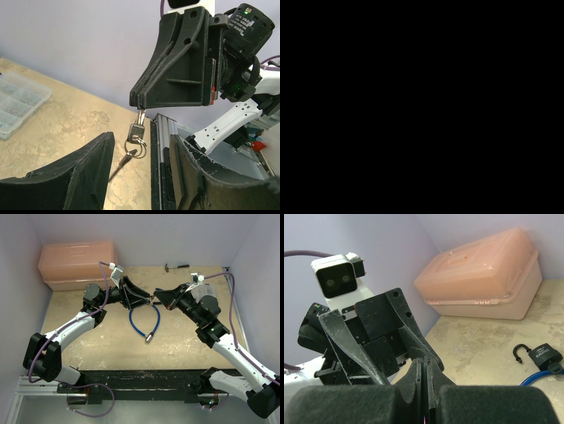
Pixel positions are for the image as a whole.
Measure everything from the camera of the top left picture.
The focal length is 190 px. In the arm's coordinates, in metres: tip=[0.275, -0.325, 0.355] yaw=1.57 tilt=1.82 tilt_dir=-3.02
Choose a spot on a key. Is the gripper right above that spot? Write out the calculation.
Key: pixel (137, 130)
Spot straight below the gripper: (140, 139)
Gap right in the image ~ -0.004 m
Gap up in the image ~ 0.005 m
Image right, in the arm's axes = (cos(yaw), sin(yaw)) = (cos(1.57), sin(1.57)) = (0.001, 1.000)
Image up, in the arm's axes = (-sin(yaw), cos(yaw)) = (-1.000, 0.001)
Move = gap right * image right + gap up * image up = -0.004 * (0.001, 1.000) + 0.005 * (-1.000, 0.001) = (-0.005, -0.004) m
Target = tip + move = (0.275, -0.325) + (-0.005, -0.004) = (0.270, -0.329) m
Distance to move = sqrt((-0.005)**2 + (-0.004)**2) = 0.006 m
Lined up (within 0.02 m)? 0.006 < 0.02, so yes
